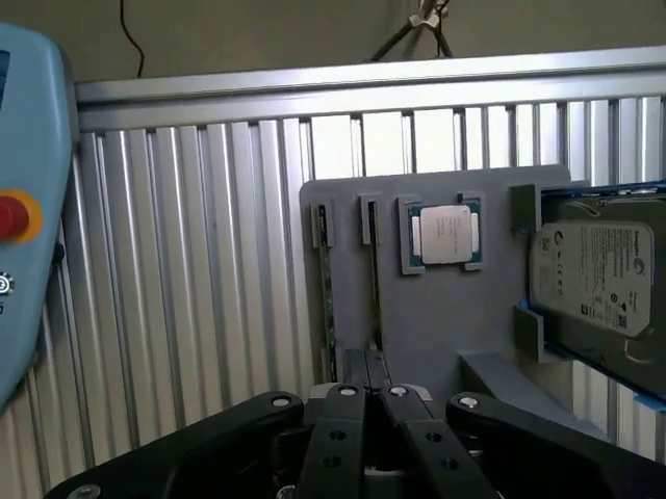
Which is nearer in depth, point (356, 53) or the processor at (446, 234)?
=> processor at (446, 234)
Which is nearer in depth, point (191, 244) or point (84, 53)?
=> point (191, 244)
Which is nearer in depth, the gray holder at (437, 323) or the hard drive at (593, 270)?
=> hard drive
